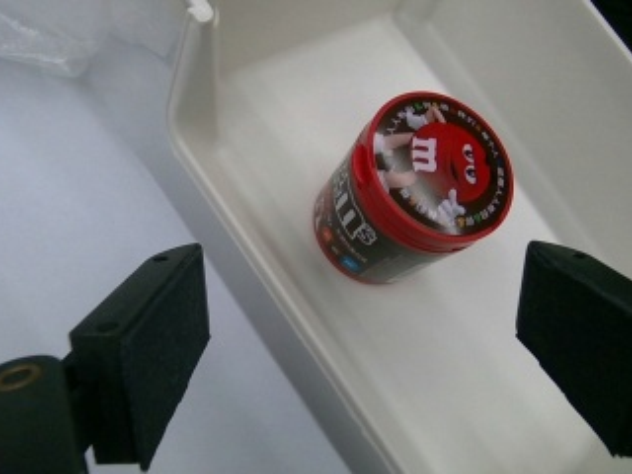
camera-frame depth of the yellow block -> Can't see any yellow block.
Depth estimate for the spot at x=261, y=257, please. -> 186mm.
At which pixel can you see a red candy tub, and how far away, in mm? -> x=411, y=186, 154mm
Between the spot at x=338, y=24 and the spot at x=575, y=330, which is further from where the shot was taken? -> The spot at x=338, y=24.
